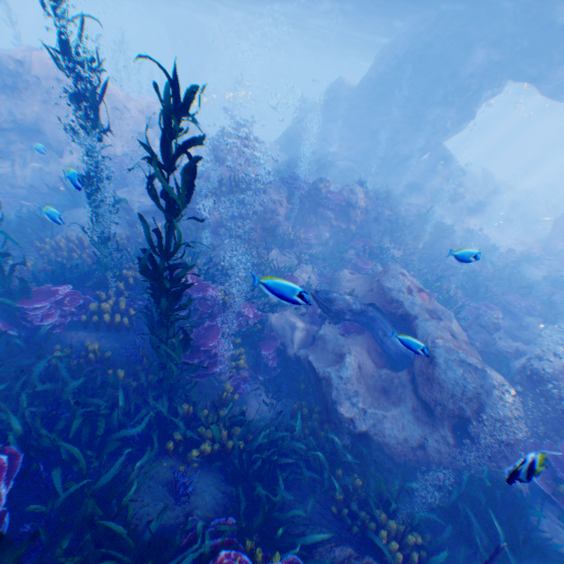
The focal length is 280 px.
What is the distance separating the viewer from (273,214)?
1245 cm

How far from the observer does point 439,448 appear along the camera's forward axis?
21.4 feet

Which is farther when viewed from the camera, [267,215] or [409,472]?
[267,215]

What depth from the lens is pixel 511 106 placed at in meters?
51.5

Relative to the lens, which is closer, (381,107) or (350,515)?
(350,515)

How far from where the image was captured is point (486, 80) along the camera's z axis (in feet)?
59.6

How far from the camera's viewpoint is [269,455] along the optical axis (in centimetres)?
604

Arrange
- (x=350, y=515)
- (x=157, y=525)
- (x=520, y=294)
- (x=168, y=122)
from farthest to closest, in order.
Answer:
(x=520, y=294)
(x=350, y=515)
(x=157, y=525)
(x=168, y=122)

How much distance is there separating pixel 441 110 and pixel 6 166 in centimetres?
2661

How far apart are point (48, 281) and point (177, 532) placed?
23.0 feet

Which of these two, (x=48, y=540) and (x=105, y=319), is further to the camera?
(x=105, y=319)

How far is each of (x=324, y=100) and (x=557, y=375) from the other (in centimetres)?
2780

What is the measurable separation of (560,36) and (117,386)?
84.3 feet

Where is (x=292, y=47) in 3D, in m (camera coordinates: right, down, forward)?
(1.61, -37.24, 44.72)

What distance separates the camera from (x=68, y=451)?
15.1 feet

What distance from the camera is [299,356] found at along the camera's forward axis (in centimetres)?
858

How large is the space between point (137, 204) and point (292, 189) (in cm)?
642

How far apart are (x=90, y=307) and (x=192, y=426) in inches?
155

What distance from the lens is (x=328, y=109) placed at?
87.5 feet

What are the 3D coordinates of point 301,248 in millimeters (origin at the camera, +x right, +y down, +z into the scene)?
(882, -1469, 12539)

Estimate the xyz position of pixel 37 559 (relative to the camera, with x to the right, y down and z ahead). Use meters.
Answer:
(-3.12, 3.54, 3.60)

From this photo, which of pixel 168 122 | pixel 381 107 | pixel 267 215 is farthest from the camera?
pixel 381 107

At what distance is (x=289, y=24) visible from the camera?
3108 centimetres
